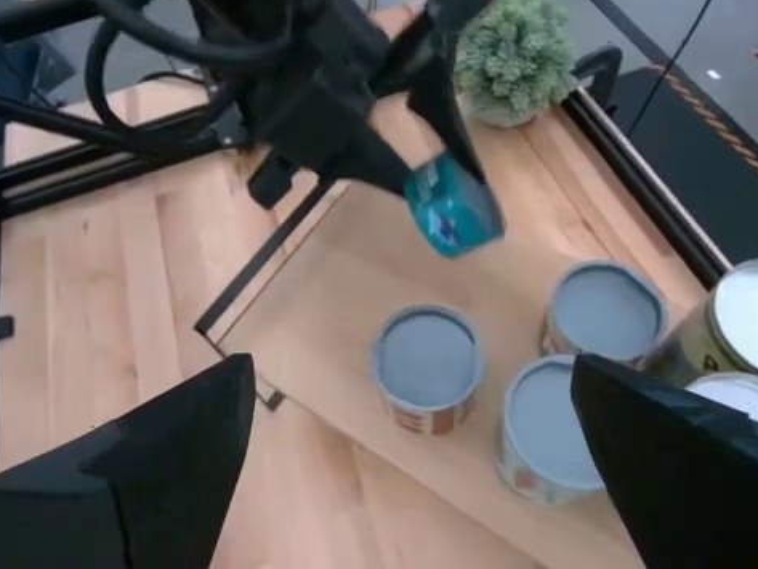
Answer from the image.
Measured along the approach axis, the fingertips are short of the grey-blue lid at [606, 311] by 18 centimetres.
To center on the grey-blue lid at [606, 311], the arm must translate right.
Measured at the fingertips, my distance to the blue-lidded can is 20 centimetres.
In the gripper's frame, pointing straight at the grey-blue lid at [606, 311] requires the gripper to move down.
